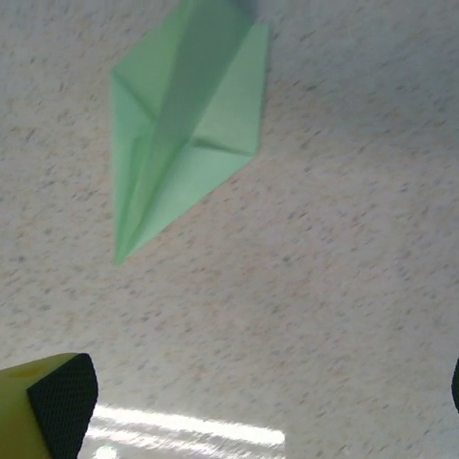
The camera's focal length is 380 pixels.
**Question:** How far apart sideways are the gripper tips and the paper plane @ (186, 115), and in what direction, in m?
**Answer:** left 0.063 metres

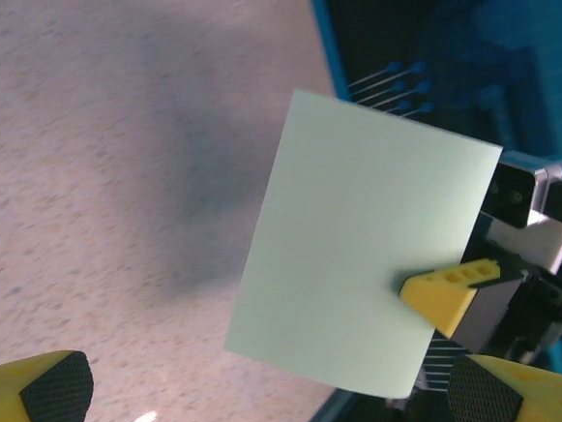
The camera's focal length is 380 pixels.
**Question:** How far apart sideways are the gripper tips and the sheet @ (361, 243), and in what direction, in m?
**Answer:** right 0.058 metres

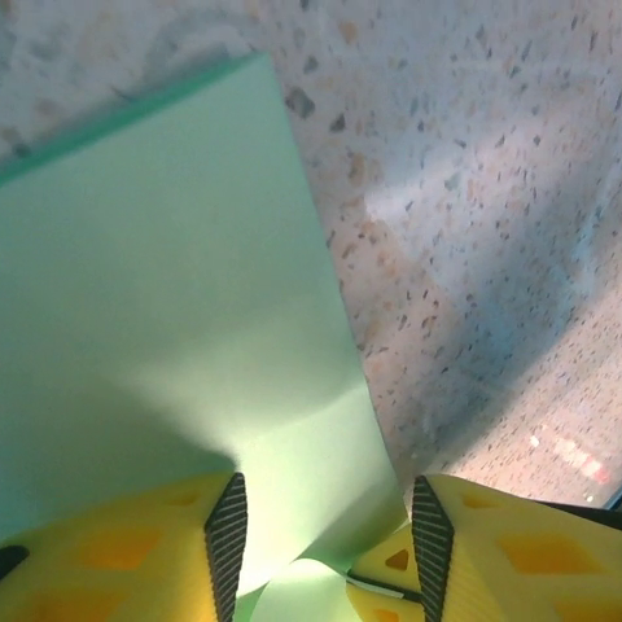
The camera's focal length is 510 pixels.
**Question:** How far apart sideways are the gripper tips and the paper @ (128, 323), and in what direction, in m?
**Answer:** left 0.027 metres

